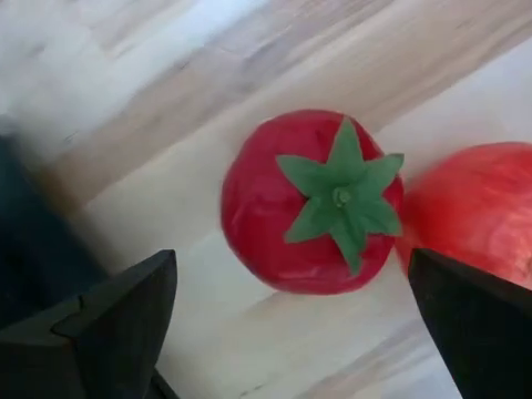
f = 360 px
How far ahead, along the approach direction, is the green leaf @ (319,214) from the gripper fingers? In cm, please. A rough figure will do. 1 cm
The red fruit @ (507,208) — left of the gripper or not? no
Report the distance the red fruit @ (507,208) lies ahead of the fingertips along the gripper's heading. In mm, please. 13 mm
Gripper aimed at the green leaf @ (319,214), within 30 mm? yes
